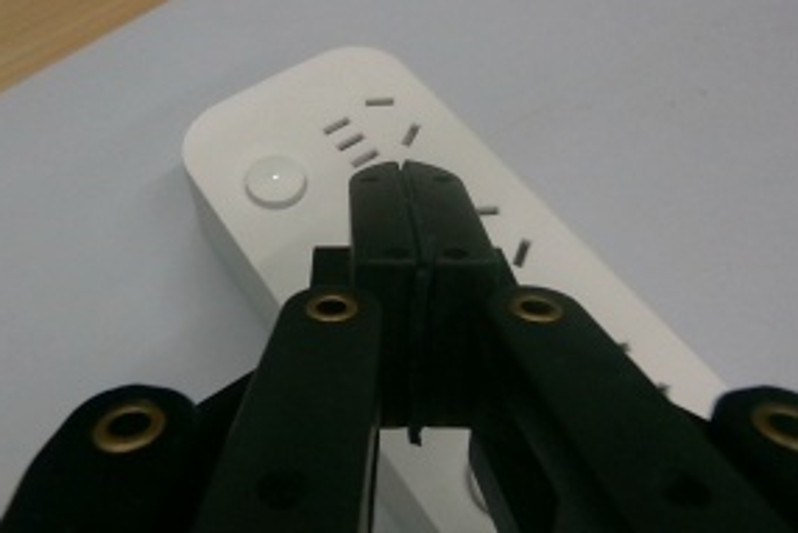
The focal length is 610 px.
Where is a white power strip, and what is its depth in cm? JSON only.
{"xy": [341, 113], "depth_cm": 16.2}
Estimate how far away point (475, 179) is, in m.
0.152
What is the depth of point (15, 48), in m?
0.236
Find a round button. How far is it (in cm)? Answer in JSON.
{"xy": [277, 179], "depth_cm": 14.8}
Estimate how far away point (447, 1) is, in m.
0.231
